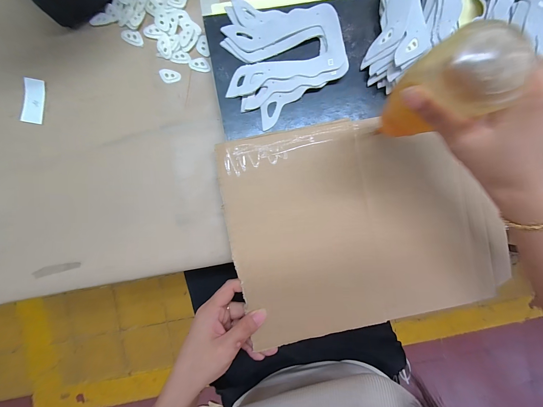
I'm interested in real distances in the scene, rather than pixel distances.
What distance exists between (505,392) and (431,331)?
38.6 cm

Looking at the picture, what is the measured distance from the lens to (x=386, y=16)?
10.37 inches

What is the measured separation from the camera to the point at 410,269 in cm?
28.9

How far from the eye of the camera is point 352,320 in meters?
0.281

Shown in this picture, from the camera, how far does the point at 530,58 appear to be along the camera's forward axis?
0.133 m

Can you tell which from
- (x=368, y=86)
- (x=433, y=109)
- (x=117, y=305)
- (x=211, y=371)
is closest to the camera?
(x=433, y=109)

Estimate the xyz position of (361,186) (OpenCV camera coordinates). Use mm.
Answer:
(109, -20, 288)

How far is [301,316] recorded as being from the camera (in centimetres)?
28.3

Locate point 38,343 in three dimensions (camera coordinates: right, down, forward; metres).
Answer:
(-0.975, 0.586, 1.002)

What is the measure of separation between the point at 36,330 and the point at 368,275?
4.508 feet

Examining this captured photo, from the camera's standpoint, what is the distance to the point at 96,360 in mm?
1006

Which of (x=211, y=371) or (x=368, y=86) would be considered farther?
(x=368, y=86)

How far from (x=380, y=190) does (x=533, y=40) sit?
0.279m

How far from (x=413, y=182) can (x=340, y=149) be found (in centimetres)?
9.8

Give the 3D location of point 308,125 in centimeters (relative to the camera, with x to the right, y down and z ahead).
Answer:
(4.4, -9.1, 28.1)

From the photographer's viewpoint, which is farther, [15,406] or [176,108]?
[15,406]

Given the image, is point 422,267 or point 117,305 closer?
point 422,267

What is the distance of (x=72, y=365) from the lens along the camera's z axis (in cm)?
100.8

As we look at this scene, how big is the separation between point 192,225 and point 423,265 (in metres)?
0.285

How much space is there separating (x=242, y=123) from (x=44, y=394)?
1472 mm

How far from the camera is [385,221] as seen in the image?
0.949ft

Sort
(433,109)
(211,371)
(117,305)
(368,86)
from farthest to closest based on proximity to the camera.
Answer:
1. (117,305)
2. (368,86)
3. (211,371)
4. (433,109)

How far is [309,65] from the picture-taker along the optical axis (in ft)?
0.896
